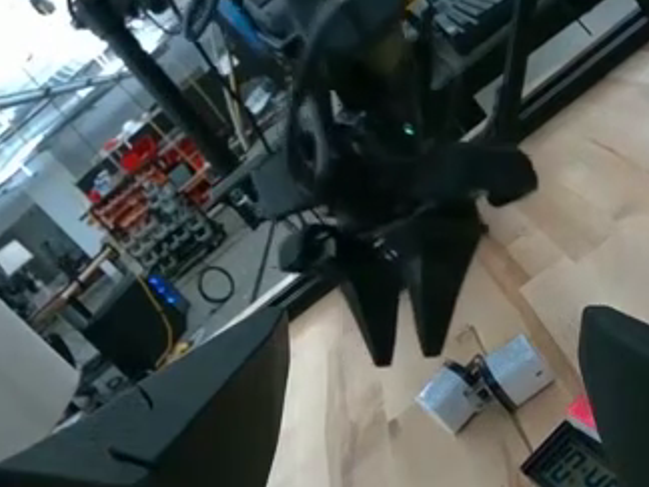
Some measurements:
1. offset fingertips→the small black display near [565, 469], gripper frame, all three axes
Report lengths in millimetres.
77 mm right, then 159 mm down, then 147 mm forward
